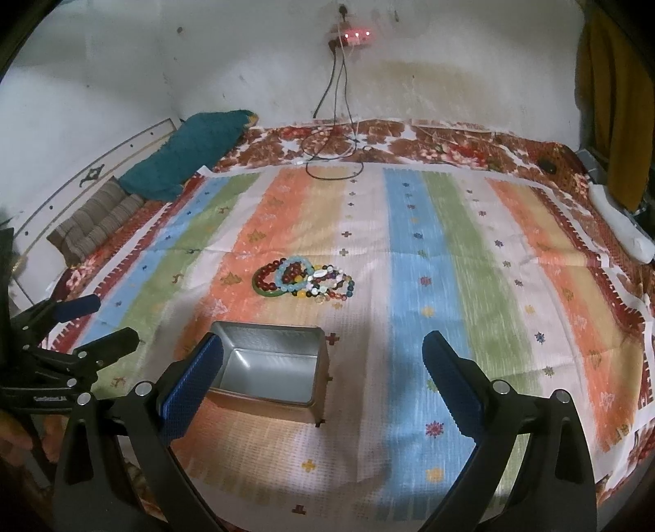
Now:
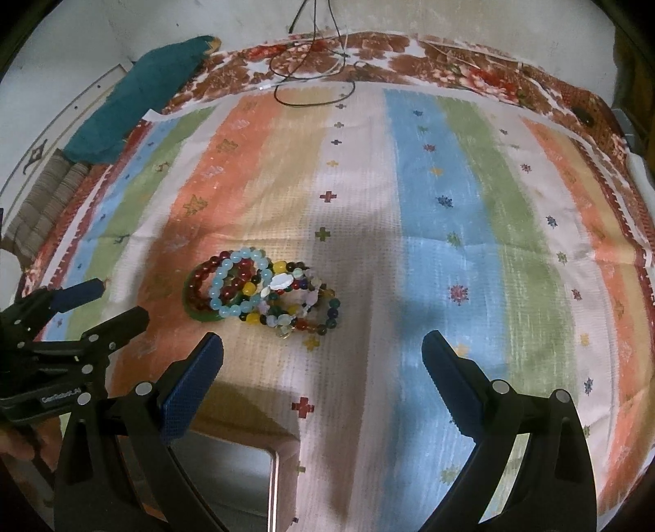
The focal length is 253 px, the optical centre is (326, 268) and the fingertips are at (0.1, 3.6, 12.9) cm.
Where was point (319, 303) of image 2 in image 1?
[343, 283]
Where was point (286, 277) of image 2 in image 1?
[323, 271]
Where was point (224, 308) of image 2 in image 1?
[284, 285]
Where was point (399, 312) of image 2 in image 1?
[389, 289]
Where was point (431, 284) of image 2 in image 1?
[408, 276]
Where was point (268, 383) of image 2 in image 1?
[310, 327]
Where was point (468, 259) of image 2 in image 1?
[432, 264]
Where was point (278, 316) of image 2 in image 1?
[319, 288]
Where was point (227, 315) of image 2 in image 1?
[285, 289]
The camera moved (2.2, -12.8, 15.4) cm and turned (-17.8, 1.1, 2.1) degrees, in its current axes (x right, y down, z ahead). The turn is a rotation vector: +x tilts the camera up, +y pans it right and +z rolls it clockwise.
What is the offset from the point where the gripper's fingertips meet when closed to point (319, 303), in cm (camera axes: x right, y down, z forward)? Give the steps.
In image 1: (343, 283)
Lens distortion: small
With the camera's turn undone = (343, 283) rotated by (17.8, -1.1, -2.1) degrees = (338, 202)
Parallax in y = 202 − 303 = -101 px
Pixels from centre = 202 − 268 = -66 px
Depth = (focal length × move down − pixels from centre × move ahead) ÷ parallax = (253 × (-12.8) − (-66) × 15.4) ÷ (-101) = (-3238.4 − (-1016.4)) ÷ (-101) = -2222 ÷ (-101) = 22.0 cm
Right of the camera = (x − centre x) × depth ÷ focal length = (319 − 326) × 22.0 ÷ 253 = -0.6 cm
Down from the camera = (y − centre y) × depth ÷ focal length = (303 − 268) × 22.0 ÷ 253 = 3.0 cm
From the fingertips = (right, down, depth) − fingertips = (-0.6, 3.0, 22.0) − (0.1, 3.6, 12.9) = (-0.7, -0.6, 9.1) cm
Between the fingers? no
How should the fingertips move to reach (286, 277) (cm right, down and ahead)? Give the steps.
In image 1: (323, 271)
Lens distortion: small
With the camera's turn undone = (323, 271) rotated by (17.8, -1.1, -2.1) degrees = (316, 190)
Parallax in y = 190 − 277 = -87 px
Pixels from centre = 190 − 268 = -78 px
Depth = (focal length × move down − pixels from centre × move ahead) ÷ parallax = (253 × (-12.8) − (-78) × 15.4) ÷ (-87) = (-3238.4 − (-1201.2)) ÷ (-87) = -2037.2 ÷ (-87) = 23.4 cm
Right of the camera = (x − centre x) × depth ÷ focal length = (286 − 326) × 23.4 ÷ 253 = -3.7 cm
Down from the camera = (y − centre y) × depth ÷ focal length = (277 − 268) × 23.4 ÷ 253 = 0.8 cm
From the fingertips = (right, down, depth) − fingertips = (-3.7, 0.8, 23.4) − (0.1, 3.6, 12.9) = (-3.8, -2.8, 10.5) cm
Between the fingers? no
